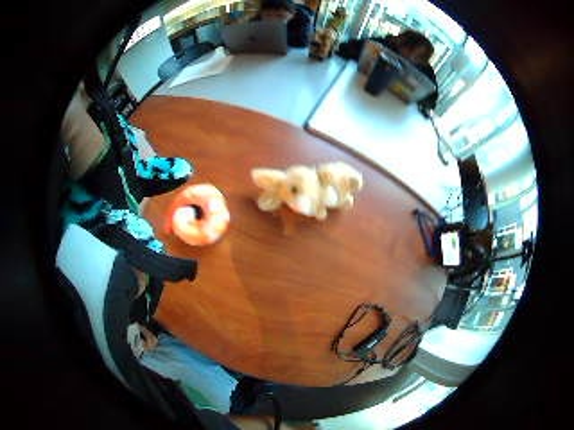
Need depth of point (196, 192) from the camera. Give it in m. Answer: 0.210m
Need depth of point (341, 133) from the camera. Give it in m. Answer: 0.302m
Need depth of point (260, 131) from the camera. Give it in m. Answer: 0.292m
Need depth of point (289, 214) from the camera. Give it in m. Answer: 0.262m
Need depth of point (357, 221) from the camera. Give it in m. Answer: 0.276m
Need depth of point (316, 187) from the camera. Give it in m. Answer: 0.202m
